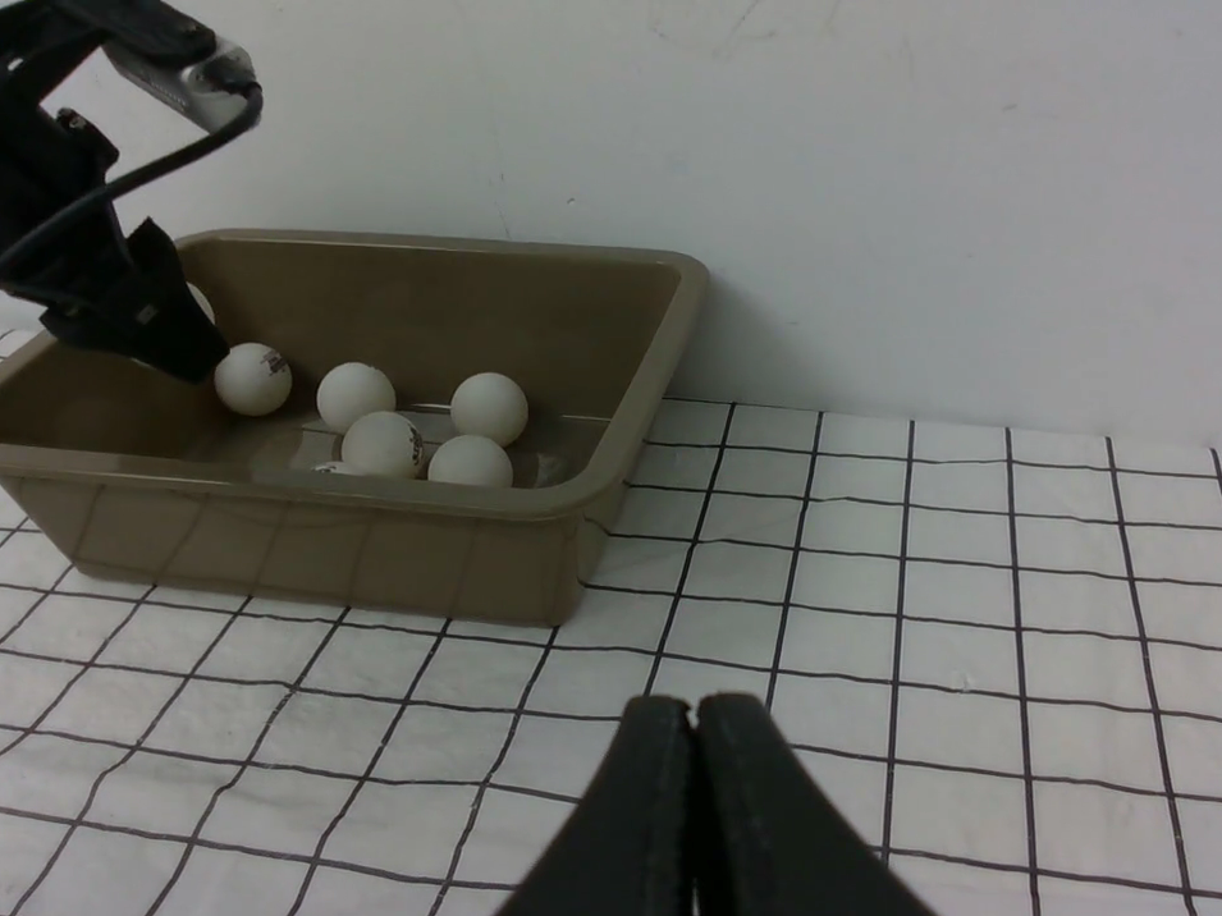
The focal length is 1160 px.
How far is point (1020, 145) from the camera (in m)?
0.524
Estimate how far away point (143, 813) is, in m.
0.428
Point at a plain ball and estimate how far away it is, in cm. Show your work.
Location: (491, 404)
Edge pixels: (454, 395), (527, 419)
Apparent size = √((527 − 454)² + (419 − 395)²) = 77 px
Actual size ≈ 3.9 cm
Depth = focal length × actual size ÷ apparent size = 1160 × 3.9 ÷ 77 = 58.8 cm
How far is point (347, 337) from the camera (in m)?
0.641
